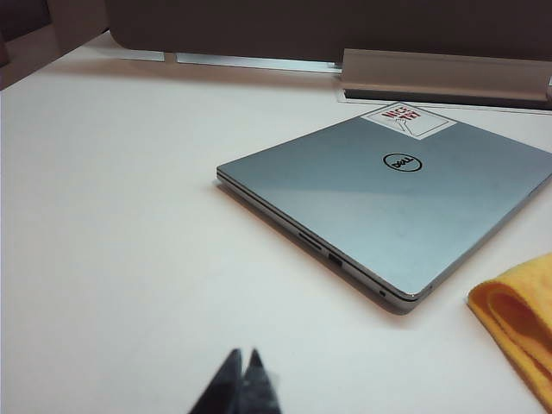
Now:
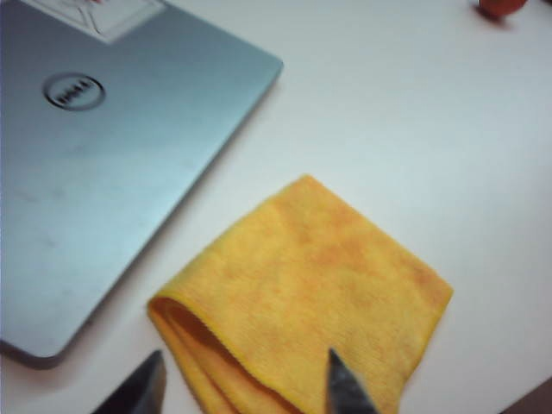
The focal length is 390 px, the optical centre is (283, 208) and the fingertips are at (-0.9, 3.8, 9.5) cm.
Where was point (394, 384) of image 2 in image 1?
out of view
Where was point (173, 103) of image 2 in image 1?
[475, 175]
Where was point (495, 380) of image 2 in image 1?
out of view
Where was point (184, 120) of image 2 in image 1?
[484, 184]
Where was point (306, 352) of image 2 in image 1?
out of view
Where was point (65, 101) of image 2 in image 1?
[397, 166]
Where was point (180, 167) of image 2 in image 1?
[487, 210]
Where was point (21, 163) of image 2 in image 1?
[374, 193]
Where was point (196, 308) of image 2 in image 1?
[523, 292]
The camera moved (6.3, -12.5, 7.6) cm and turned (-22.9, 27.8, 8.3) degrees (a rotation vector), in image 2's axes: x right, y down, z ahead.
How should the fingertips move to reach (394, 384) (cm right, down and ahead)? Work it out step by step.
Same point in image 1: out of view, so can't triangulate
Depth ≈ 23.0 cm
Right of the camera = (x - centre x) * depth / focal length = (394 - 283) * 23.0 / 390 = 6.5 cm
Down from the camera = (y - centre y) * depth / focal length = (384 - 208) * 23.0 / 390 = 10.4 cm
Offset = (right, down, depth) - fingertips = (6.5, 10.4, 23.0) - (-0.9, 3.8, 9.5) = (7.4, 6.6, 13.5) cm
Between the fingers? no
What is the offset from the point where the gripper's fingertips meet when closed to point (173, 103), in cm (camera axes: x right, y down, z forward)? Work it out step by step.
Same point in image 1: (475, 175)
Lens distortion: small
Without the rotation = (475, 175) rotated by (22.9, -27.8, -8.3) degrees = (262, -1)
Parallax in y = -1 - 103 = -104 px
Pixels from centre = -1 - 208 = -209 px
Depth = (focal length * move down - pixels from centre * move ahead) / parallax = (390 * (-12.5) - (-209) * 7.6) / (-104) = (-4875 - (-1588.4)) / (-104) = -3286.6 / (-104) = 31.6 cm
Right of the camera ≈ -8.8 cm
Down from the camera ≈ -8.4 cm
Offset = (right, down, depth) - fingertips = (-8.8, -8.4, 31.6) - (-0.9, 3.8, 9.5) = (-7.9, -12.2, 22.1) cm
Between the fingers? no
